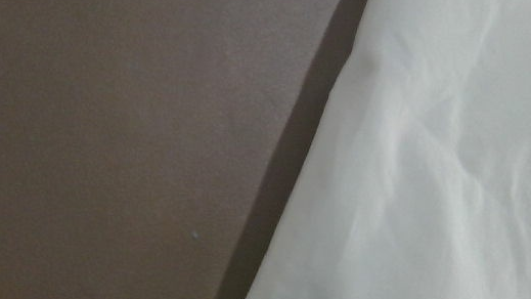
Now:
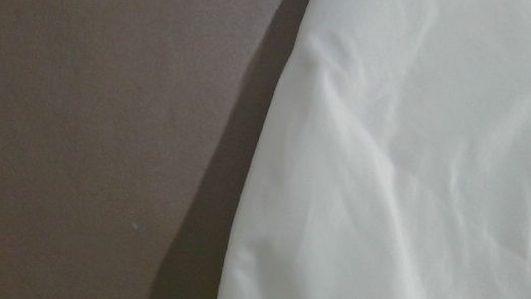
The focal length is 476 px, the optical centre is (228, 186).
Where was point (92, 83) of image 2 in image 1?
[152, 86]
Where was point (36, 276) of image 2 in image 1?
[97, 288]
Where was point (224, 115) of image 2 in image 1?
[283, 118]
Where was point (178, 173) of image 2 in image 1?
[238, 180]
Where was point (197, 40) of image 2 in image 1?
[257, 41]
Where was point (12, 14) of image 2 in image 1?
[73, 16]
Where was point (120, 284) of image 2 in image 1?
[180, 295]
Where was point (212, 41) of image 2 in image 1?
[271, 42]
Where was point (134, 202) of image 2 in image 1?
[194, 210]
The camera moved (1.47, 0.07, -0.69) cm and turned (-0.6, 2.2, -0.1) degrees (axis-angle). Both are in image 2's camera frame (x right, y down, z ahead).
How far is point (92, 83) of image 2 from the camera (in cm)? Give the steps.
Same point in image 1: (152, 86)
Lens distortion: small
Corrected for the turn = (152, 86) rotated by (0.6, -2.2, 0.1) degrees = (133, 80)
Parallax in x = 133 - 92 = 41 px
Pixels from centre = 133 - 228 = -95 px
Depth = (focal length × move right - pixels from centre × move ahead) / parallax = (476 × 1.47 - (-95) × (-0.69)) / 41 = (699.72 - 65.55) / 41 = 634.17 / 41 = 15.5 cm
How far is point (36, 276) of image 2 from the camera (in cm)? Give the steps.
Same point in image 1: (97, 288)
Lens distortion: small
Corrected for the turn = (97, 288) rotated by (0.6, -2.2, 0.1) degrees = (77, 284)
Parallax in x = 77 - 36 = 41 px
Pixels from centre = 77 - 228 = -151 px
Depth = (focal length × move right - pixels from centre × move ahead) / parallax = (476 × 1.47 - (-151) × (-0.69)) / 41 = (699.72 - 104.19) / 41 = 595.53 / 41 = 14.5 cm
